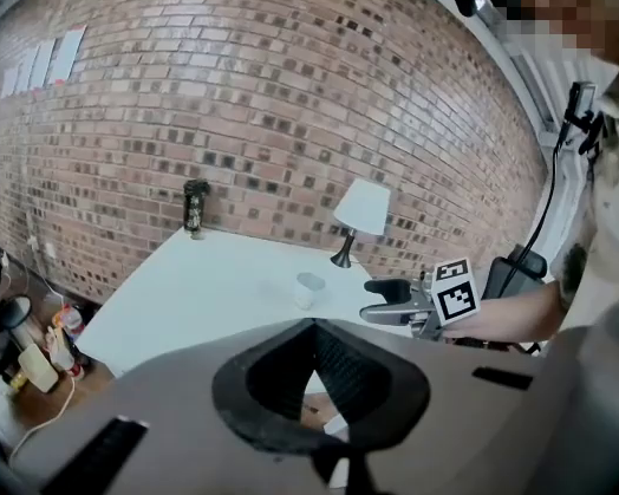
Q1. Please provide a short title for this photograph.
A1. Grippers at a White Table

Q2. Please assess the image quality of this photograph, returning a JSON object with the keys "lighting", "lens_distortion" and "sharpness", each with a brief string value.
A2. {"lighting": "bright", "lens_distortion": "strong wide-angle curvature", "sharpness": "somewhat soft"}

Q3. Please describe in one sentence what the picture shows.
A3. A wide-angle view past a dark gripper shows a white table against a brick wall, holding a lamp, a pale cup and a dark ornamental object, while a person's arm at the right is beside a second gripper bearing black-and-white markers.

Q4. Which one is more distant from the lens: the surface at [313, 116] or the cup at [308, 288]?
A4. the surface at [313, 116]

